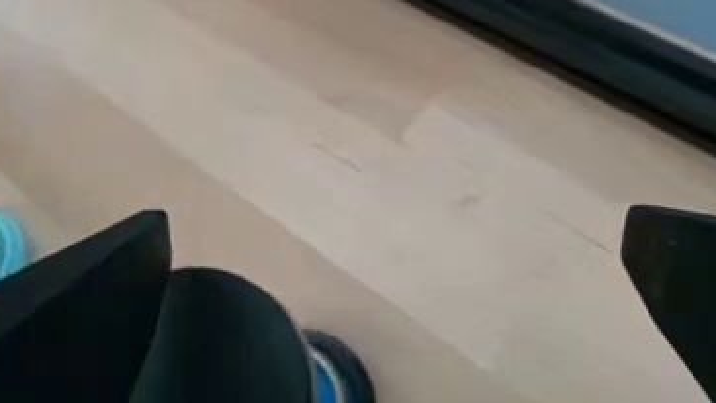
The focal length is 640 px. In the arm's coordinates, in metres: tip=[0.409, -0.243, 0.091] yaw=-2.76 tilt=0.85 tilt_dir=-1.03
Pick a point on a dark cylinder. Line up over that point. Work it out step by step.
Dark cylinder: pixel (235, 380)
Where the gripper would land: (441, 338)
Offset right in the picture ≈ -0.030 m
Offset up in the picture ≈ -0.022 m
Picture right, in the arm's axes = (cos(yaw), sin(yaw)) = (cos(-2.76), sin(-2.76)) = (-0.928, -0.372)
Picture up, in the arm's axes = (-sin(yaw), cos(yaw)) = (0.372, -0.928)
Move = offset right · picture right + offset up · picture up = -0.030 · (-0.928, -0.372) + (-0.022) · (0.372, -0.928) = (0.020, 0.032) m
Target = tip + move = (0.409, -0.243) + (0.020, 0.032) = (0.429, -0.211) m
Distance to move = √(0.020² + 0.032²) = 0.038 m
Lined up to begin with (within 0.02 m)? 0.038 ≥ 0.02, so no
